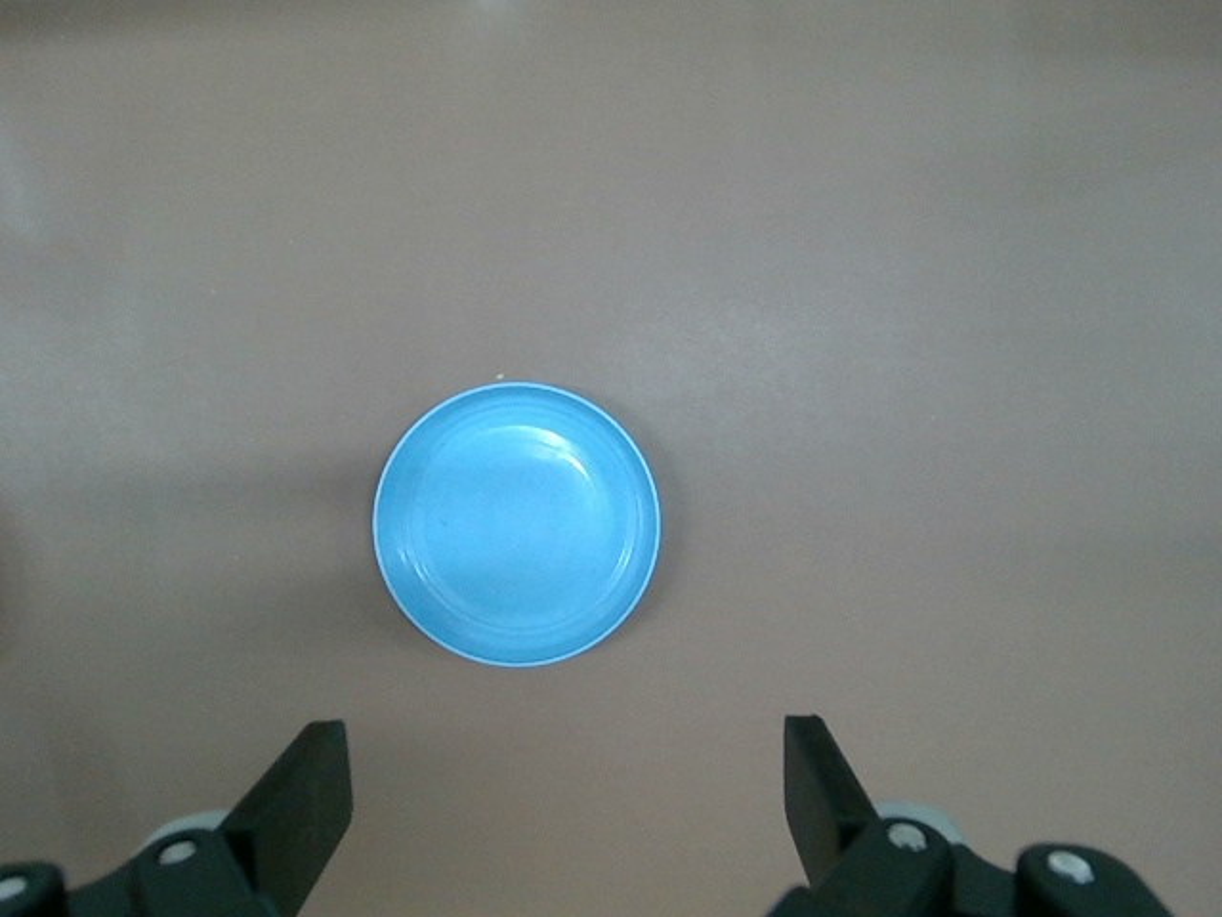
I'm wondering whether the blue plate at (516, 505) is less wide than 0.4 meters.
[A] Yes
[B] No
A
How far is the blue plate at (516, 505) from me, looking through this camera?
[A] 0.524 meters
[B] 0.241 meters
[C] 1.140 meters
A
